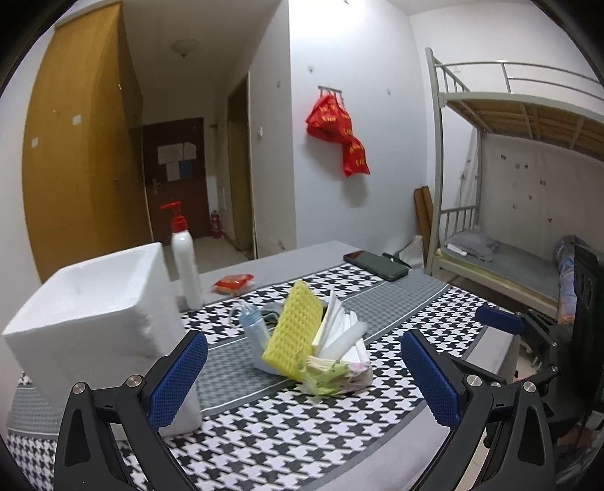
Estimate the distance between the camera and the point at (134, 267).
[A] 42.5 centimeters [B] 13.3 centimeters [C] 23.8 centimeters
C
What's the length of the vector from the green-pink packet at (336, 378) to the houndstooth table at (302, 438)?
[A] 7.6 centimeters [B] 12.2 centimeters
A
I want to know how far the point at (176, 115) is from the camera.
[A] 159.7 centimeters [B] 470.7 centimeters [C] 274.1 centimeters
C
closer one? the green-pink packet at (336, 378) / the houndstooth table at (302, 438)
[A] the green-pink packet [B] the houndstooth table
B
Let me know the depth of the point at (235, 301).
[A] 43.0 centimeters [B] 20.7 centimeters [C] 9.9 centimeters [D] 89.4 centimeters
A
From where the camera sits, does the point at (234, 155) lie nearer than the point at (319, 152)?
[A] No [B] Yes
A
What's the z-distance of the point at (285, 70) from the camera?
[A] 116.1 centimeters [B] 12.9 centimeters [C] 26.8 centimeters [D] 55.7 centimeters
A
